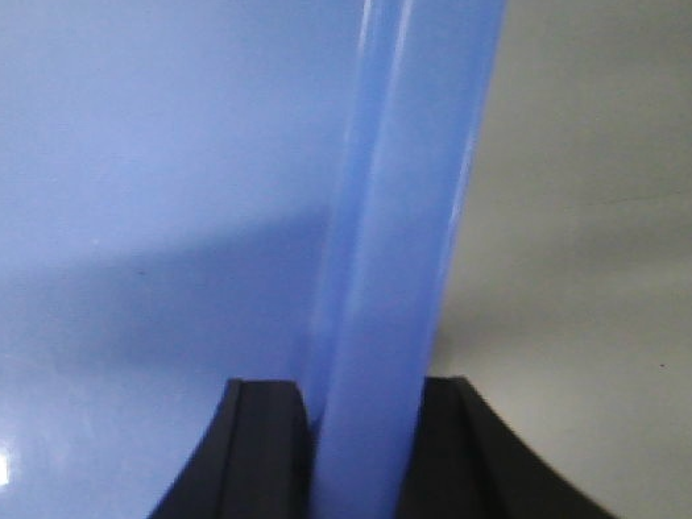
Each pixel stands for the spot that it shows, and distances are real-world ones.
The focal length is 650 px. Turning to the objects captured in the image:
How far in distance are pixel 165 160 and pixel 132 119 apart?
0.038 feet

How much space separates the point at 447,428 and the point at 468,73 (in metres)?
0.050

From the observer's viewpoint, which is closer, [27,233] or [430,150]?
[430,150]

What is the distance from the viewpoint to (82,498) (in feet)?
0.505

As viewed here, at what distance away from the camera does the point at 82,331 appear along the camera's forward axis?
0.499 ft

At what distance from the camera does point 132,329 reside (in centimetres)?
15.4

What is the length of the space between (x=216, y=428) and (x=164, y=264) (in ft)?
0.218

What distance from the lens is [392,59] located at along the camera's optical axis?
9.2cm

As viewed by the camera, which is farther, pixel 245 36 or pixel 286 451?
pixel 245 36

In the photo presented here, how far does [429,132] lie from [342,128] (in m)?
0.059

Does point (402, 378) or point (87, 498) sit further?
point (87, 498)

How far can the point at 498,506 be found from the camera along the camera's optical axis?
0.075 m

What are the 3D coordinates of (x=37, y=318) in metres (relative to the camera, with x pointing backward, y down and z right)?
(-0.150, 0.013, -0.071)

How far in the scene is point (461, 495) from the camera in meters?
0.083

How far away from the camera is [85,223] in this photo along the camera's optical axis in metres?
0.151

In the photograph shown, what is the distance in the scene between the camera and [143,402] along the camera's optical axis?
15.5 centimetres

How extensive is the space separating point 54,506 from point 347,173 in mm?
103

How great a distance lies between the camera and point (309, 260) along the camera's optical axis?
0.152 metres

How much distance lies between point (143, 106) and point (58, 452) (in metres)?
0.083

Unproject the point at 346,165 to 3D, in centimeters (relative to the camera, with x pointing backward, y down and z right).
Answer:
(-14.7, -2.1, 0.0)

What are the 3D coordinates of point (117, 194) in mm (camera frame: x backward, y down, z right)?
(-151, -15, -53)
